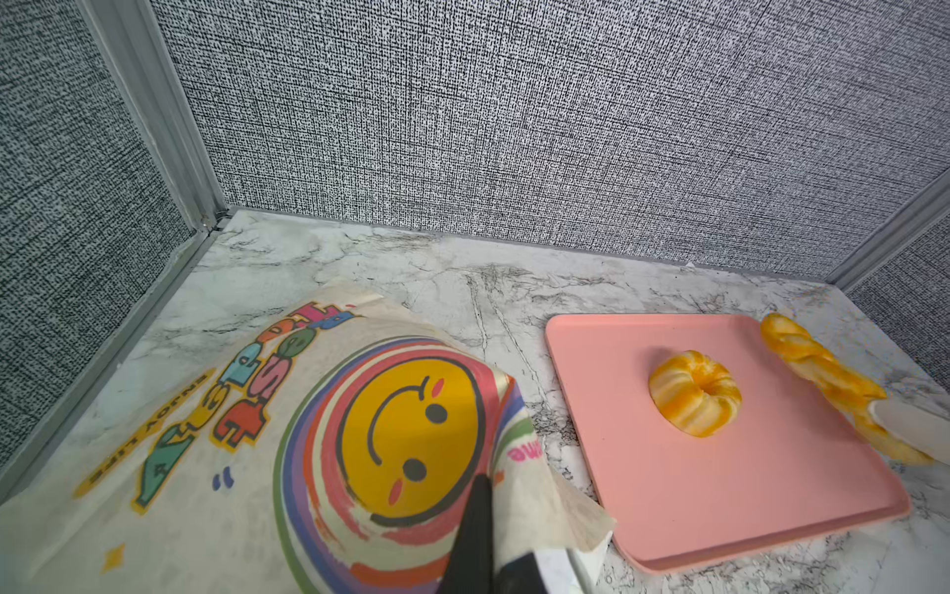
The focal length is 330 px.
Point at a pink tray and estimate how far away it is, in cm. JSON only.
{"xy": [783, 479], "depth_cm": 36.6}
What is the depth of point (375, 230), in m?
0.507
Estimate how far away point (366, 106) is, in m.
0.441
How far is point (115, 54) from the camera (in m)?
0.353
